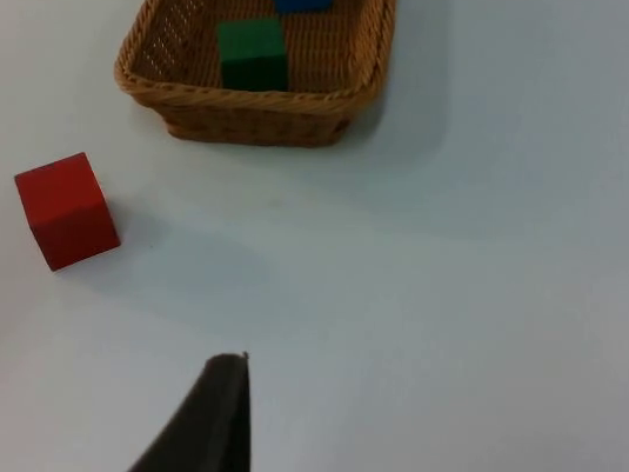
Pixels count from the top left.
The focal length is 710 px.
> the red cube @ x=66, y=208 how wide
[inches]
1.9 in
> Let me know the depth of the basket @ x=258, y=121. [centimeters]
51.5 cm
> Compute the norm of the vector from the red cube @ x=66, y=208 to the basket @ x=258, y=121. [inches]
5.8 in
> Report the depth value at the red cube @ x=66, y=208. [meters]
0.456 m
